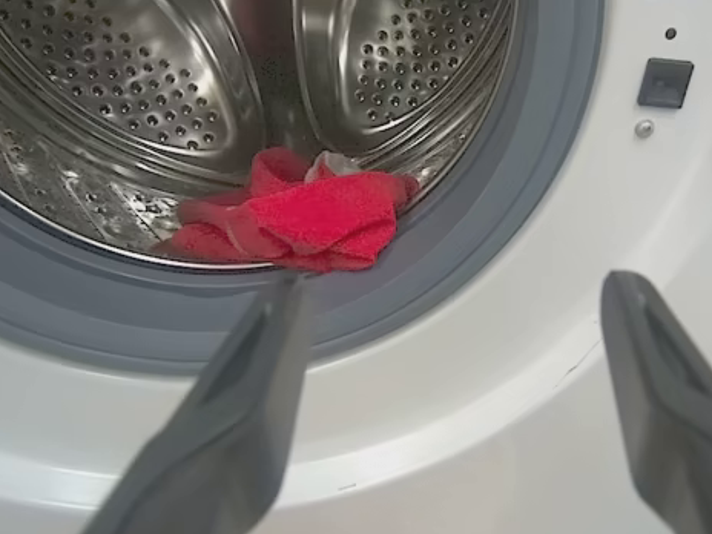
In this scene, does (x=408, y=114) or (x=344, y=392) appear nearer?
(x=344, y=392)

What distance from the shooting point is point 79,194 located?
64.8cm

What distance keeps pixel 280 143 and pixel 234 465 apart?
631mm

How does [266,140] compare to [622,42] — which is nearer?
[622,42]

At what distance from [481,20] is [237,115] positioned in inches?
9.10

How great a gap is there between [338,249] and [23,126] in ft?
1.27

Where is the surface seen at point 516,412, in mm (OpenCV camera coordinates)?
(84, 76, 386)

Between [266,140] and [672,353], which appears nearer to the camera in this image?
[672,353]

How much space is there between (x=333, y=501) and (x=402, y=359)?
3.49 inches

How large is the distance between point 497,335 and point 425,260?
62 millimetres

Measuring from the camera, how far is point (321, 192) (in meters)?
0.39

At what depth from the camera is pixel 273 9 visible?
62.7 centimetres

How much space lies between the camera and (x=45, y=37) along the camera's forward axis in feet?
2.13

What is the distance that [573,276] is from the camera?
362 mm

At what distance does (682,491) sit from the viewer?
7.3cm

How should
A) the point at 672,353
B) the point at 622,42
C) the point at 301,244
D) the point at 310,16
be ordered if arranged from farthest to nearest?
the point at 310,16 → the point at 301,244 → the point at 622,42 → the point at 672,353

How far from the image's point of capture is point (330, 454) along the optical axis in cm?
41.3

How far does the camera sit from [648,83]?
0.31 metres

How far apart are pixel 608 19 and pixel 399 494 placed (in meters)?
0.27

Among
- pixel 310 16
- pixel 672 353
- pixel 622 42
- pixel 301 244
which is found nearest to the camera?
pixel 672 353

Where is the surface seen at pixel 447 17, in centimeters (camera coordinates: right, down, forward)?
(8.0, -21.5, 63.1)

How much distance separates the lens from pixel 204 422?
0.08 m

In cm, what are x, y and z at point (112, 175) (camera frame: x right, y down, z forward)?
(-21.3, -8.1, 69.4)
